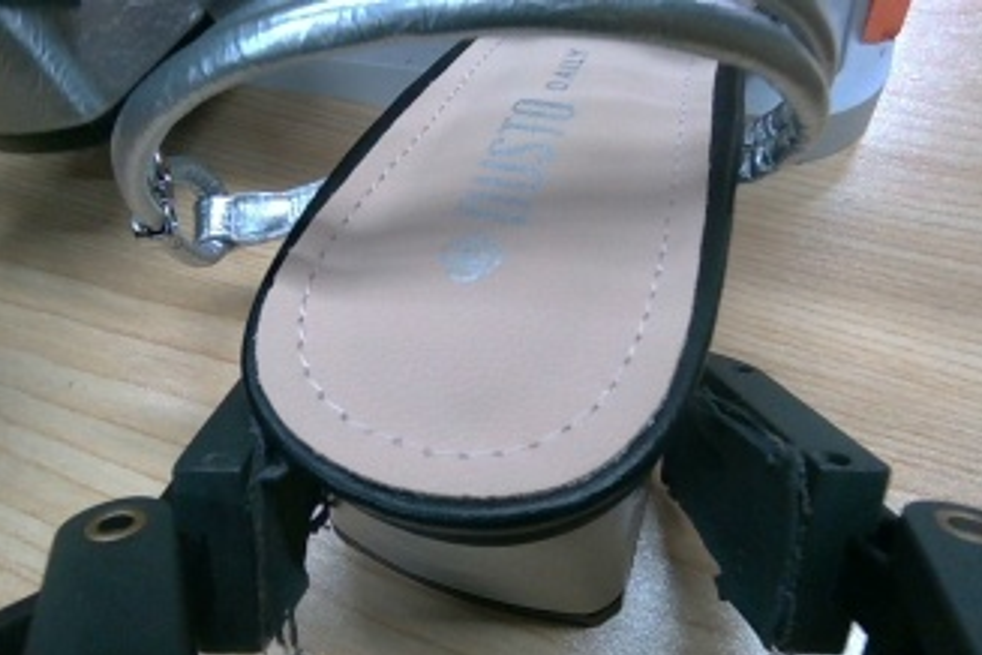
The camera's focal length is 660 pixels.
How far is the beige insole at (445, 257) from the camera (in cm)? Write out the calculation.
True size ≈ 4.7 cm
Endpoints: (302, 238), (692, 290)
Size in pixels = √((692 - 302)² + (290 - 238)²) = 393 px
Depth = focal length × true size / size in pixels = 660 × 4.7 / 393 = 7.9 cm
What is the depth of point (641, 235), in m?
0.076
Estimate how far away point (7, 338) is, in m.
0.154
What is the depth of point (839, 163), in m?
0.144
